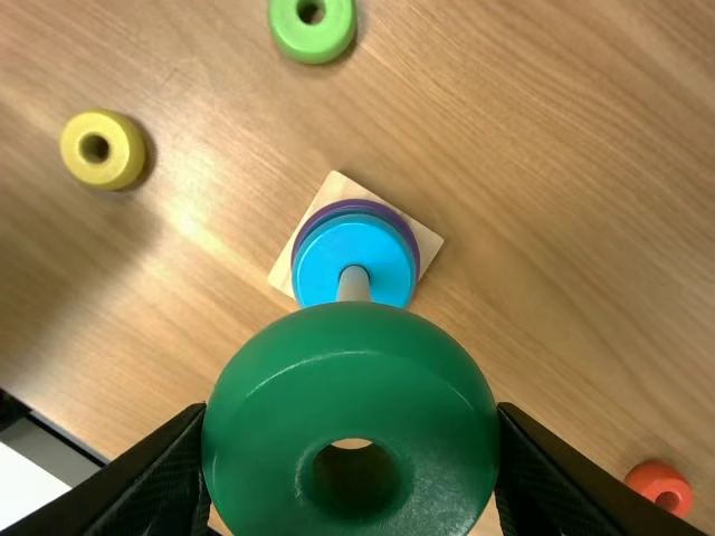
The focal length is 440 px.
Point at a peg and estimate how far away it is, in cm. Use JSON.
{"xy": [353, 286], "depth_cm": 18.7}
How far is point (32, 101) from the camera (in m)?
0.277
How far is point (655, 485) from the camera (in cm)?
30.5
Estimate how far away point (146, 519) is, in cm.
6.9
